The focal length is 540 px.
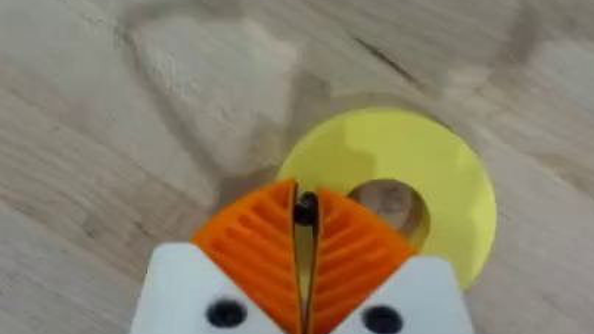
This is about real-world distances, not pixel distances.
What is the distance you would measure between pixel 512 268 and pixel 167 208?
150mm

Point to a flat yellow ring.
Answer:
(431,181)

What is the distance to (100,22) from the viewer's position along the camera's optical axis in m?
0.21

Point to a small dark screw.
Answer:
(305, 209)

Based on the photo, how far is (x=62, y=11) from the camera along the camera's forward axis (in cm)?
20.6

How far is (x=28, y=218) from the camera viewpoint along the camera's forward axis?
0.743ft

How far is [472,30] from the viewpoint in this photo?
0.21m

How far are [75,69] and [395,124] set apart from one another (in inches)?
4.99

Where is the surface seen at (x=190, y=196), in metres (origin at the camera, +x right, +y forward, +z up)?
(-0.044, 0.225, -0.012)

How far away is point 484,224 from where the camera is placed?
0.22 metres

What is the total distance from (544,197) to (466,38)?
7.5 centimetres

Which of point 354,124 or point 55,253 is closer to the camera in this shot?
point 354,124

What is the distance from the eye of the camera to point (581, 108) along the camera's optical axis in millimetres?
218

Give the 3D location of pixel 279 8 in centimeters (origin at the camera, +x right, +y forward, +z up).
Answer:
(-0.7, 20.7, 6.1)

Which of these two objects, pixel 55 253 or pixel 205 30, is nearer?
pixel 205 30

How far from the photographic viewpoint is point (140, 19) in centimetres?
20.8

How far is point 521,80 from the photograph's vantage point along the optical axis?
0.706 feet
